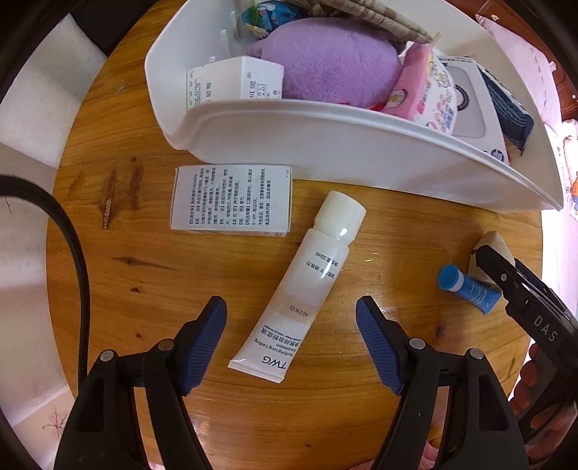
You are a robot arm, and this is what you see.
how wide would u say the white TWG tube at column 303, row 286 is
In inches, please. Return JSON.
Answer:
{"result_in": 1.1}
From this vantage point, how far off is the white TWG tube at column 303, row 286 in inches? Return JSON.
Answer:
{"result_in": 5.0}
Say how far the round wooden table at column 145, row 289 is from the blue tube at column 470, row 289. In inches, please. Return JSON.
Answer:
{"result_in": 9.9}
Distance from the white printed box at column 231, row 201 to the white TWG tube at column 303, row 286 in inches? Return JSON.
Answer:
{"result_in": 2.6}
